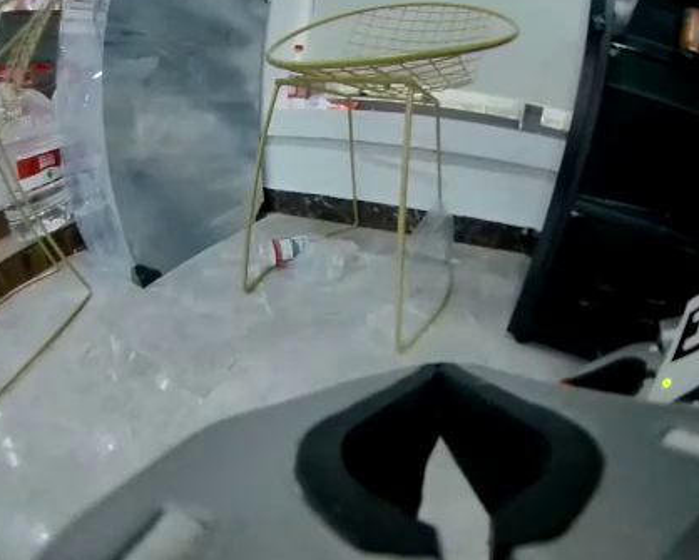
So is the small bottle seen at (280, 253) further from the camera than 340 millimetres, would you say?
yes
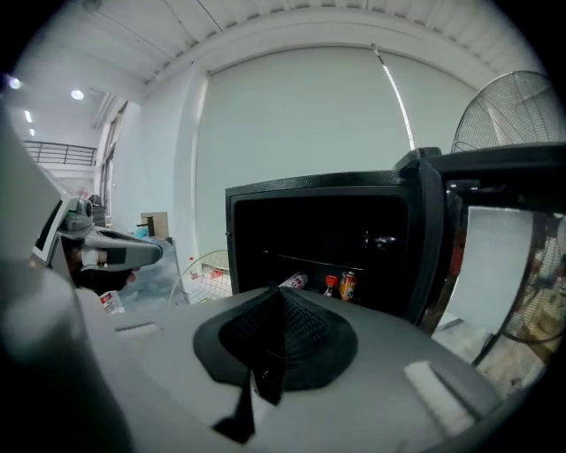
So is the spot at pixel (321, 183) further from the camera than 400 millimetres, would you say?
no
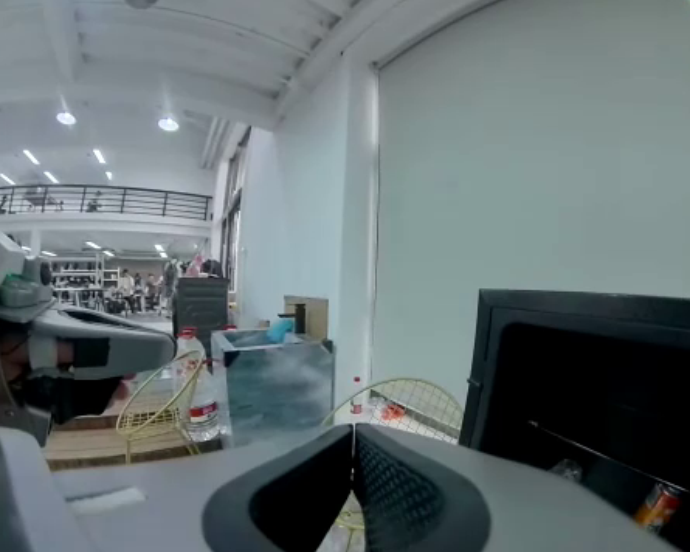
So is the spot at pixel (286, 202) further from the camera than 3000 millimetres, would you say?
no
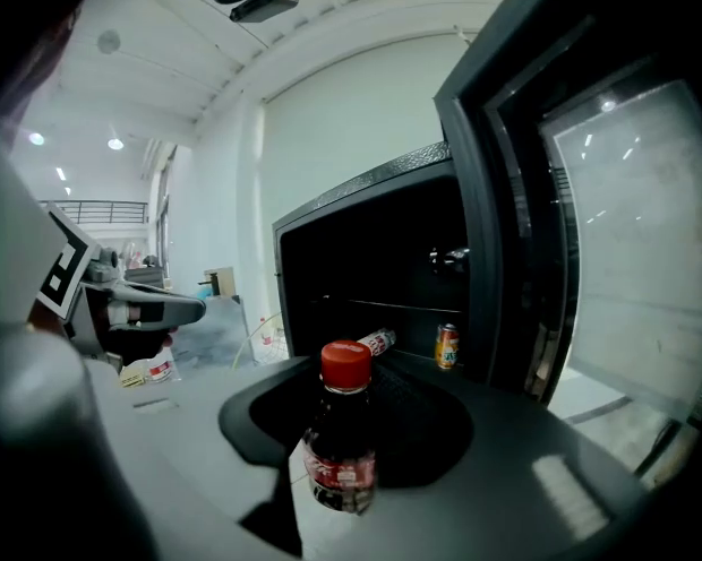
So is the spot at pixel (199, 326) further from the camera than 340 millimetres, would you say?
yes
